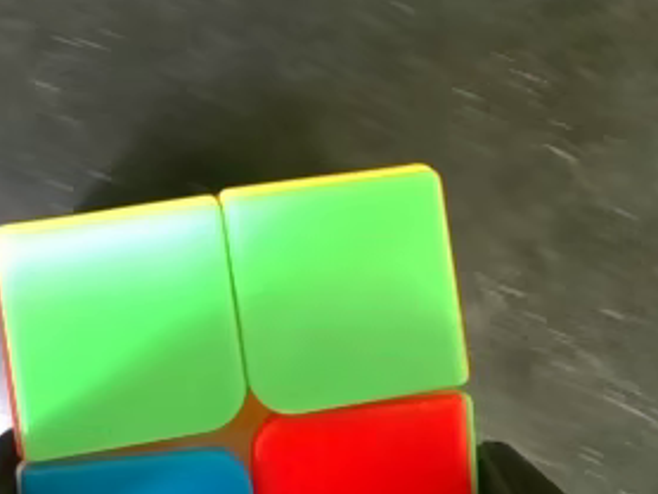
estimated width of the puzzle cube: 2.6 centimetres
